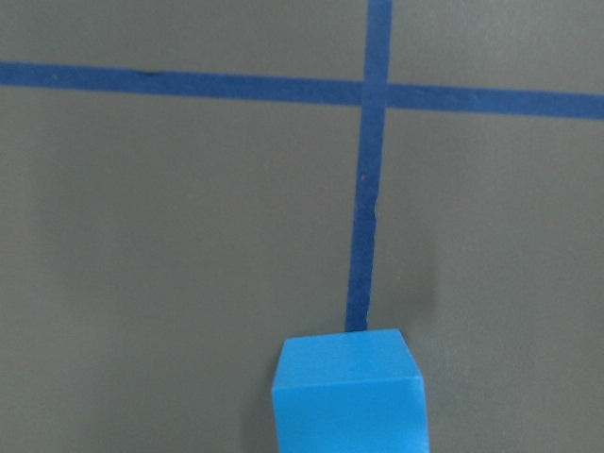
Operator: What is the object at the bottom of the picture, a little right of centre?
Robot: It is a plain blue block.
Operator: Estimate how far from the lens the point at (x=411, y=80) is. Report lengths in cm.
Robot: roughly 17.6 cm
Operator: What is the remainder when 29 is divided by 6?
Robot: The remainder is 5, because 6 times 4 is 24.
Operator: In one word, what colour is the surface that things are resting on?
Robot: Grey.
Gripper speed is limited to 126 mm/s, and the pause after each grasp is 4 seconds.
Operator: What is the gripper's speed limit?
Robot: 126 mm/s.
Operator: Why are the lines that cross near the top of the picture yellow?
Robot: The crossing lines are not yellow; they are dark blue.
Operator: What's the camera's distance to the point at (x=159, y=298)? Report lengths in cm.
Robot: roughly 18.9 cm
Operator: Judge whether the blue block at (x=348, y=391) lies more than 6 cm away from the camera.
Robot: yes
